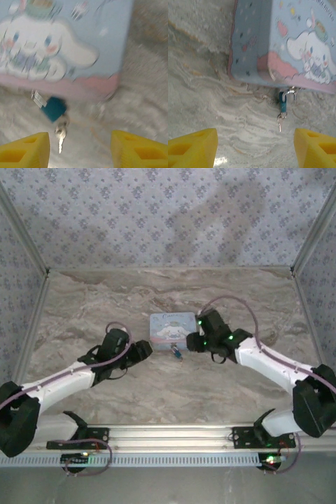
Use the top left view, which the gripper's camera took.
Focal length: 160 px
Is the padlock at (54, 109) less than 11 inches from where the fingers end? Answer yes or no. Yes
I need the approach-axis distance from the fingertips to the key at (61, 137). 8.4 centimeters
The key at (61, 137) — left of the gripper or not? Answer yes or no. Yes
